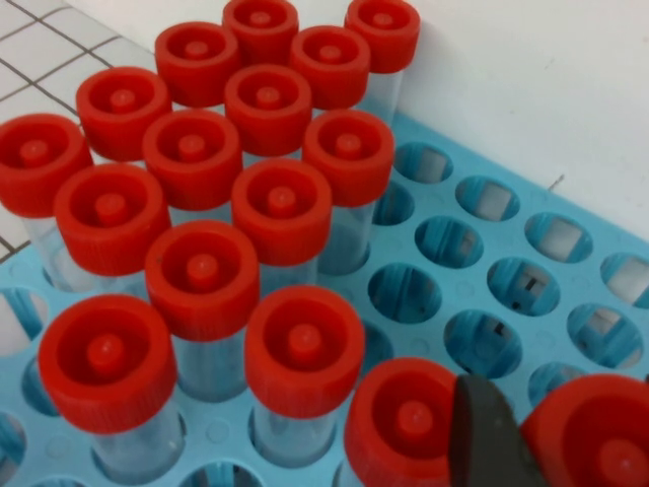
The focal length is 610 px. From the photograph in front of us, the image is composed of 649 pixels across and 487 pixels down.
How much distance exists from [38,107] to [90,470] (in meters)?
0.249

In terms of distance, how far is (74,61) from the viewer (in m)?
0.367

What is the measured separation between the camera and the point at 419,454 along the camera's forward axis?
13.8 cm

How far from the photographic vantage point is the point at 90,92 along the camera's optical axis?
17.3 centimetres

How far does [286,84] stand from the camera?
17.9 centimetres

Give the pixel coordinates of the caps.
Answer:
(201,279)

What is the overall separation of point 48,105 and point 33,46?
5.6 centimetres

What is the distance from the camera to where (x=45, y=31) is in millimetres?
382

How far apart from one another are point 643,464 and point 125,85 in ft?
0.519

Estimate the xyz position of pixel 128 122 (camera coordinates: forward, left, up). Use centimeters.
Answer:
(16.6, 5.1, 3.5)

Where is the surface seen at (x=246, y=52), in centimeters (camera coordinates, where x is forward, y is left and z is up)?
(19.9, 2.3, 6.5)

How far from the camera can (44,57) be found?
368 millimetres

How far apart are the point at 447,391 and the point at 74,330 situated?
83 millimetres

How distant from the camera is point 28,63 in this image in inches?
14.34

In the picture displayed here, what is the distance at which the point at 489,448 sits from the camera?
85 mm
